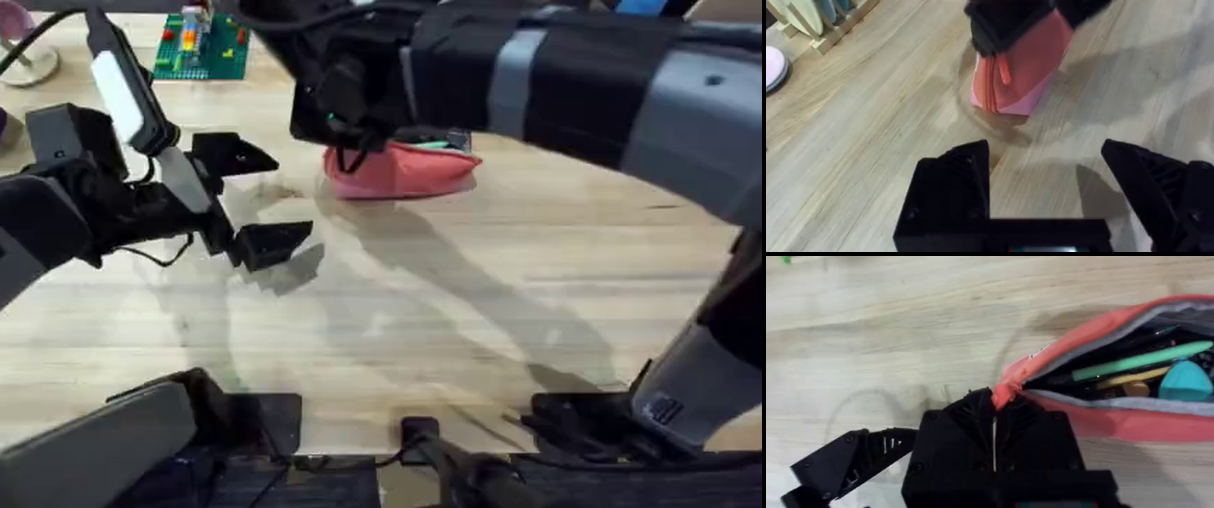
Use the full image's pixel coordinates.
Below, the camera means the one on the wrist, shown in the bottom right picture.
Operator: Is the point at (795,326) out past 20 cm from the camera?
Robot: yes
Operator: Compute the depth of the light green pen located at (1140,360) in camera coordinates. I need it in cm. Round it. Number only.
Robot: 23
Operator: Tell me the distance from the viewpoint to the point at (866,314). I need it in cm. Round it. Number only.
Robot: 35
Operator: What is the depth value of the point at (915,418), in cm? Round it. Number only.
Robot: 34
